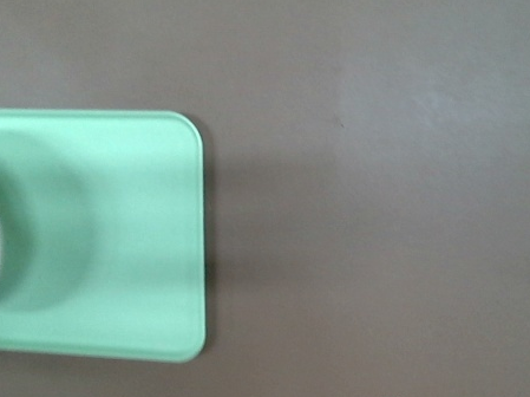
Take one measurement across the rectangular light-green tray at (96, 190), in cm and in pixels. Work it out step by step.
Actual size ~ 27.0 cm
Edges: (51, 353), (54, 112)
Size in pixels = sqrt((54 - 51)**2 + (353 - 112)**2) = 241 px
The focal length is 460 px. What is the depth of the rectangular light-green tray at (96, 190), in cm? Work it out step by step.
Depth = focal length * actual size / size in pixels = 460 * 27.0 / 241 = 51.5 cm
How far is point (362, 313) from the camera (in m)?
0.482
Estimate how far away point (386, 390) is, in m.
0.497
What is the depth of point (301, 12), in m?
0.426
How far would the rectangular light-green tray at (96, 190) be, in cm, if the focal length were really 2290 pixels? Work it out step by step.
Depth = focal length * actual size / size in pixels = 2290 * 27.0 / 241 = 256.6 cm
